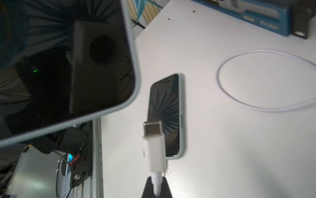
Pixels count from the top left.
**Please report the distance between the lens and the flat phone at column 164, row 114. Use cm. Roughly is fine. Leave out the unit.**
25

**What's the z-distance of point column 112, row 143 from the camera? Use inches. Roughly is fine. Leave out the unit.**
12

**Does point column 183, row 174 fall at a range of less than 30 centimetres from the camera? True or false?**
true

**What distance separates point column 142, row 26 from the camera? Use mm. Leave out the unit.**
571

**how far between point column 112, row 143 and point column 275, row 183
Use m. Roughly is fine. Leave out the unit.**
0.28

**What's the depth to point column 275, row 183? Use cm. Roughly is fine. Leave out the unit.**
14

